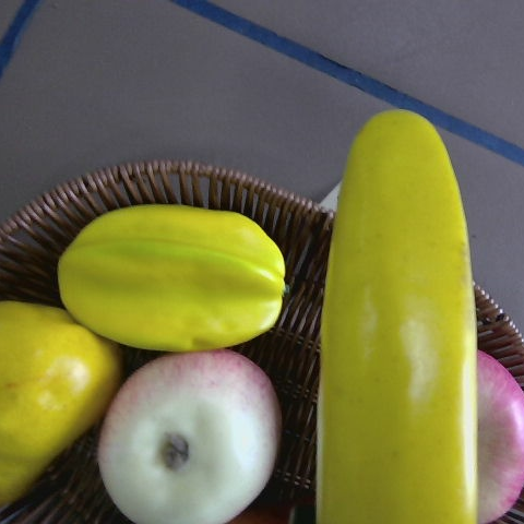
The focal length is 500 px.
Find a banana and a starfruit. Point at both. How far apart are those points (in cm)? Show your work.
Banana: at (399, 399), depth ≈ 11.1 cm
Starfruit: at (163, 277), depth ≈ 21.7 cm
Offset in the image plane ≈ 9.0 cm
Depth offset = 21.7 - 11.1 = 10.6 cm
Straight-line distance = sqrt(offset in the image plane^2 + depth offset^2) = sqrt(9.0^2 + 10.6^2) = 13.9 cm
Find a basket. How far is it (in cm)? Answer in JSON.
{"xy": [20, 253], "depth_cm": 24.3}
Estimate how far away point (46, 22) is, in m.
0.291
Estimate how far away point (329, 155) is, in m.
0.304
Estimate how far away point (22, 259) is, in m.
0.245
